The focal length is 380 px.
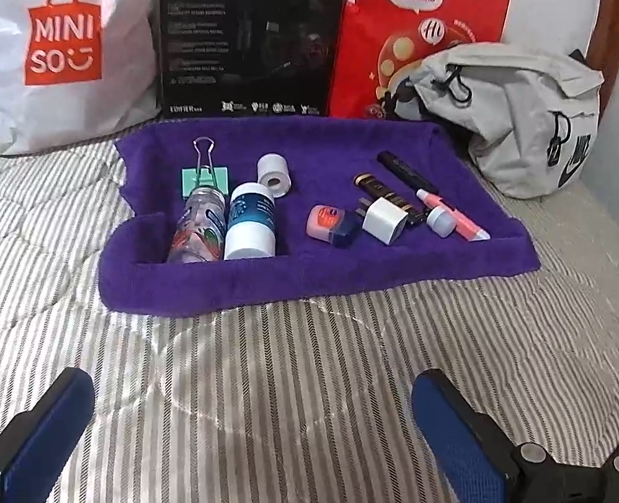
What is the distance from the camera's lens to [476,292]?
0.31m

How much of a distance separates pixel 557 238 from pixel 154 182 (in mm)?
448

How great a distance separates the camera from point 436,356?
10.08 inches

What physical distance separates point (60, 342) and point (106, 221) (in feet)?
0.41

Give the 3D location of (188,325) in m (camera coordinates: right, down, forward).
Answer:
(-0.080, 0.050, 0.243)

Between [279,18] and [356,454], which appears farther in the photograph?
[279,18]

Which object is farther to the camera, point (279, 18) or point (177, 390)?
point (279, 18)

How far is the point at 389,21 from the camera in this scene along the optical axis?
1.249 ft

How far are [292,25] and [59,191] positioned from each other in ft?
1.03

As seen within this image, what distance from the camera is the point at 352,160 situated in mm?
413

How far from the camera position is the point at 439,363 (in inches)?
9.88

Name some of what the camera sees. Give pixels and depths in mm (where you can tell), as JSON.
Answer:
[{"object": "clear patterned bottle", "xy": [197, 229]}, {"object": "small orange jar", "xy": [324, 221], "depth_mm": 304}, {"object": "white-and-blue bottle", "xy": [250, 224], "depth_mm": 265}, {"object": "white tape roll", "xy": [276, 173], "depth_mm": 329}, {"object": "white charger plug", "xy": [384, 218], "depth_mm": 312}, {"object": "white Miniso bag", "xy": [61, 31], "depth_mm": 265}]

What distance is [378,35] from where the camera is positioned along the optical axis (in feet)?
1.29

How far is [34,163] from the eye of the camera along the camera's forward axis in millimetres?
348

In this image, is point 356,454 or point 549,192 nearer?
point 356,454

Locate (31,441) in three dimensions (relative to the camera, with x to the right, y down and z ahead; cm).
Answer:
(-6.0, 4.2, 6.0)

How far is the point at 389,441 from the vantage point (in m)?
0.21

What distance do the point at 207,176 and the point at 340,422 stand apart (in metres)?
0.23
